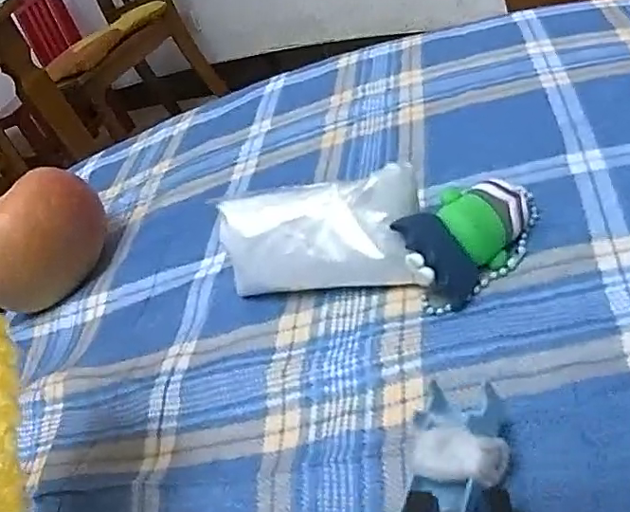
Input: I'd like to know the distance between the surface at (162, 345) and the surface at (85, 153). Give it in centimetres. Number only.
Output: 125.0
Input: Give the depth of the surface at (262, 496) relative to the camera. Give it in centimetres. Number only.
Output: 14.9
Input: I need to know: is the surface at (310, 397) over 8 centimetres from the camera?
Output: Yes
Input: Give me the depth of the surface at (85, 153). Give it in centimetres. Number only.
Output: 132.3
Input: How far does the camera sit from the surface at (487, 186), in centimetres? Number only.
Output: 17.4
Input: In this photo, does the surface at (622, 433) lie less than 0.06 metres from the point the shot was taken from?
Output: No
